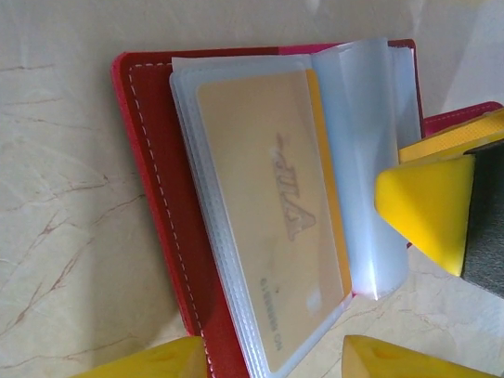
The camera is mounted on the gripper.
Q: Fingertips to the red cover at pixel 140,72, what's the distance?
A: 7.5 cm
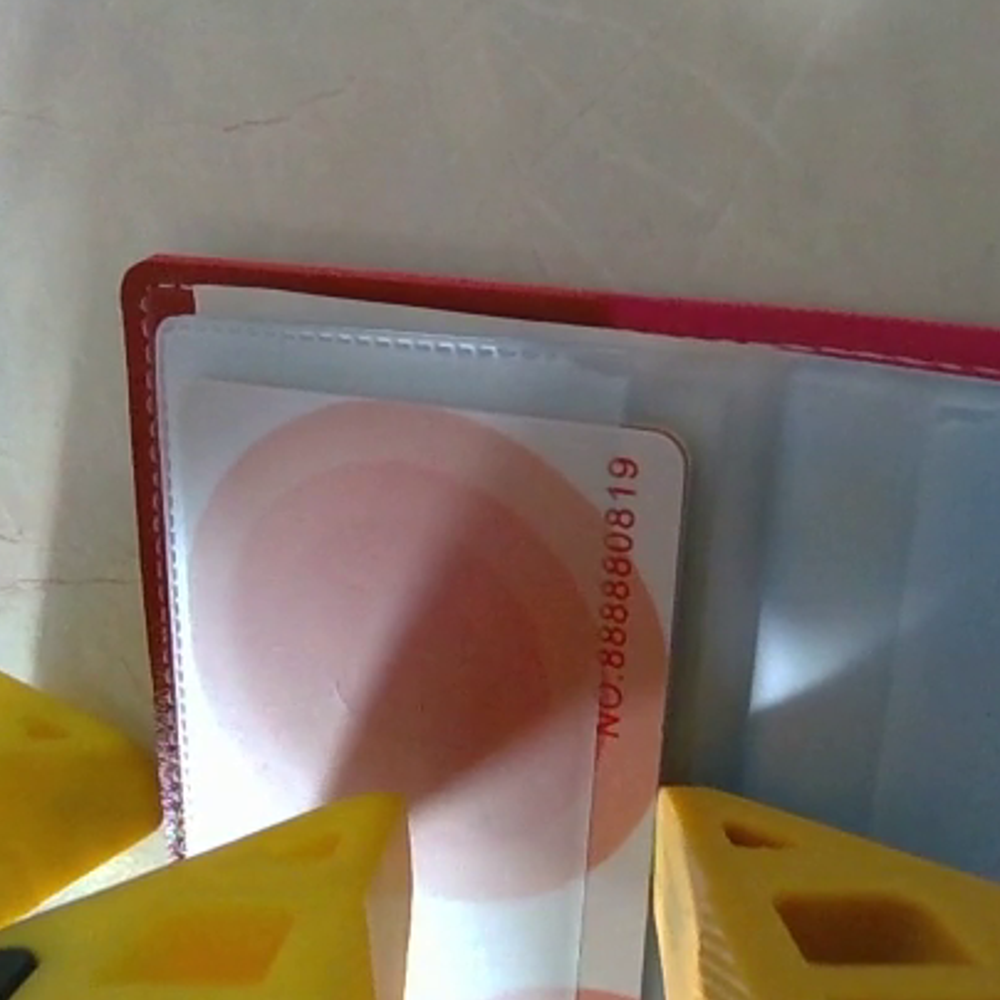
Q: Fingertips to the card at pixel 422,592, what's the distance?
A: 2.6 cm
